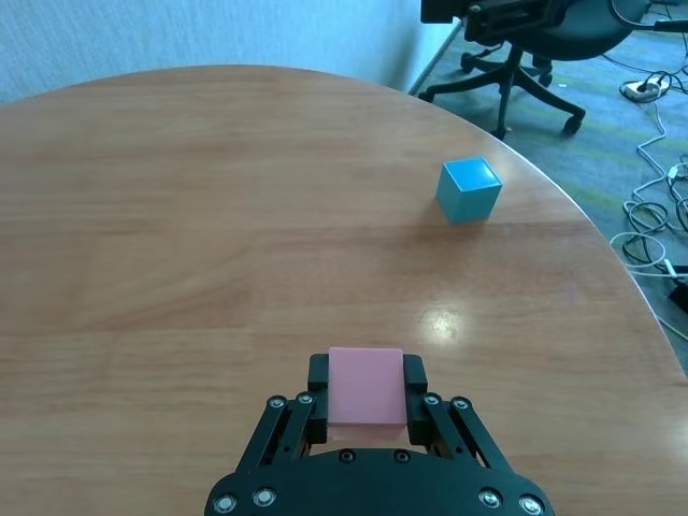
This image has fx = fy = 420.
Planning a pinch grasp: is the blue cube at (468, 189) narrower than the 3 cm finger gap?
No.
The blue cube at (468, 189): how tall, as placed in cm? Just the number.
3.0
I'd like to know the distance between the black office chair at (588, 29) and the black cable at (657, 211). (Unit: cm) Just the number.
63.7
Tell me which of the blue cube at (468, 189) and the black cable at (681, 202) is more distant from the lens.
black cable
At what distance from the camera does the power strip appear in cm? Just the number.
184.1
